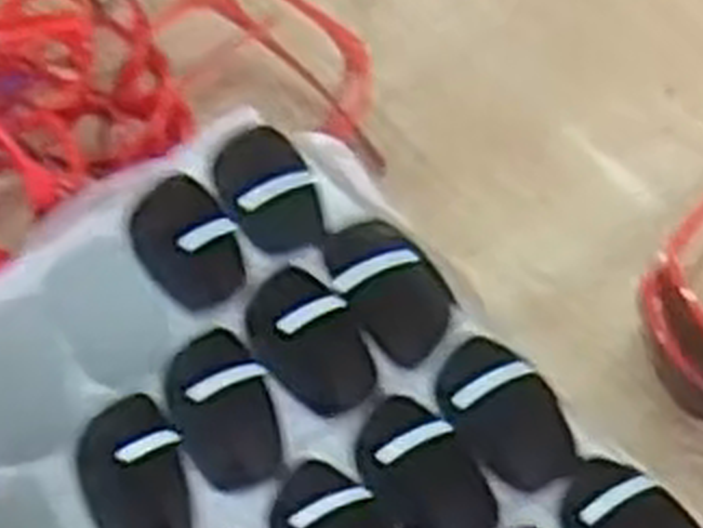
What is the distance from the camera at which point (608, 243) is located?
60.1 centimetres

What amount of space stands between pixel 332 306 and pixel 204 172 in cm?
7.1

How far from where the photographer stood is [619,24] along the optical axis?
0.658 metres

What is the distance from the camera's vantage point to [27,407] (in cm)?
44.3

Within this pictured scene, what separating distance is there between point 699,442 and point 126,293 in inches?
9.74

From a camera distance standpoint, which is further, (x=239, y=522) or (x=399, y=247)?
(x=399, y=247)

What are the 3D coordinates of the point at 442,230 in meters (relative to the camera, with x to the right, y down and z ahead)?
(0.041, -0.015, 0.611)

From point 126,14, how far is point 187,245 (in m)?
0.188

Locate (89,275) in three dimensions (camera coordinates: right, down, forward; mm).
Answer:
(-89, 4, 464)

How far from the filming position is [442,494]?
1.489 feet

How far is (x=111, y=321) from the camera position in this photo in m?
0.453

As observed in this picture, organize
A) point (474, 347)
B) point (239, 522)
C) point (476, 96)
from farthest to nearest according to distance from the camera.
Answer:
point (476, 96), point (474, 347), point (239, 522)

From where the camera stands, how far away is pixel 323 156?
487 millimetres

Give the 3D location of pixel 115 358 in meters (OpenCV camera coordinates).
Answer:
(-0.077, 0.031, 0.446)

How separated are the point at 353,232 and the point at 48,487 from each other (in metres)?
0.134

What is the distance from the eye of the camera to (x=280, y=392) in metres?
0.440

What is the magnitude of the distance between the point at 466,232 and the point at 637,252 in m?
0.076

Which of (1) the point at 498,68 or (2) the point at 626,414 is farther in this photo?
(1) the point at 498,68

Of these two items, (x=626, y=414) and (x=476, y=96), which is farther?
(x=476, y=96)

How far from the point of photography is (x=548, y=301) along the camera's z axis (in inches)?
23.15

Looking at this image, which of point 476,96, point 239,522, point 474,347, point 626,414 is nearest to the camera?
point 239,522

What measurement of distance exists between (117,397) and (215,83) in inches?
9.21

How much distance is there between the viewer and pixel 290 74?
63.3 centimetres
